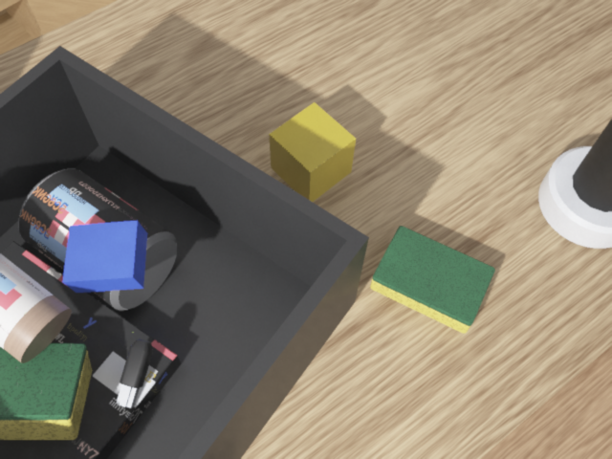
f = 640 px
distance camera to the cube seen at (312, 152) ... 21.7 in
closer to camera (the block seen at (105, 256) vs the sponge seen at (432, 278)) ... the block
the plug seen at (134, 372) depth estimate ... 18.3 in
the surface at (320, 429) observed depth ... 19.4 in
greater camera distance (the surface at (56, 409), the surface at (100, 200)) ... the surface at (100, 200)
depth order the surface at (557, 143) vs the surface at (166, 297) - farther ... the surface at (557, 143)
